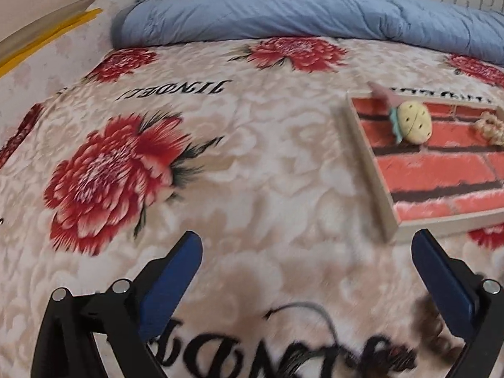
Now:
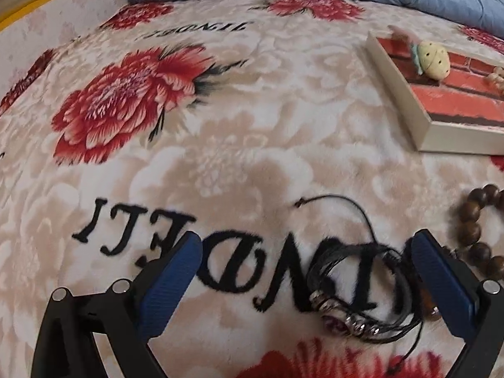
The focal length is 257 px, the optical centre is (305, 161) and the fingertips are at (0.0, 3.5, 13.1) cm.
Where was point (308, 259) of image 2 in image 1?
[277, 360]
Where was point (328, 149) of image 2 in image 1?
[298, 251]
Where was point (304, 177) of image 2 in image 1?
[274, 283]
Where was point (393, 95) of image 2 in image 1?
[368, 177]
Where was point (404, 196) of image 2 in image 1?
[370, 296]
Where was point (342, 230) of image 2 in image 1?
[308, 334]
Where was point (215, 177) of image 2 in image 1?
[195, 283]
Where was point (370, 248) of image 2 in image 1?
[332, 351]
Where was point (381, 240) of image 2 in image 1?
[343, 341]
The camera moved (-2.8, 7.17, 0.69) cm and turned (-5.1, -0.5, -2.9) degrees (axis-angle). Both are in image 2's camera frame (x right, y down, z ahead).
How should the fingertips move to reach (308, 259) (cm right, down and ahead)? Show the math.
Same point in image 1: (277, 360)
Lens distortion: too large to triangulate
Depth ≈ 15.5 cm
Right of the camera ≈ 0.2 cm
Down from the camera ≈ 6.2 cm
From the fingertips = (right, down, depth) - fingertips = (0.2, 6.2, 15.5) - (0.0, 3.5, 13.1) = (0.2, 2.7, 2.4) cm
Would closing now pinch that exact spot? no
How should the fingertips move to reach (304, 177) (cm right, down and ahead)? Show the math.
Same point in image 1: (274, 283)
Lens distortion: too large to triangulate
Depth ≈ 20.0 cm
Right of the camera = (x - centre x) · depth / focal length = (304 - 305) · 20.0 / 257 = -0.1 cm
Down from the camera = (y - centre y) · depth / focal length = (177 - 161) · 20.0 / 257 = 1.2 cm
From the fingertips = (right, down, depth) - fingertips = (-0.1, 1.2, 20.0) - (0.0, 3.5, 13.1) = (-0.1, -2.3, 6.9) cm
Would closing now pinch that exact spot? no
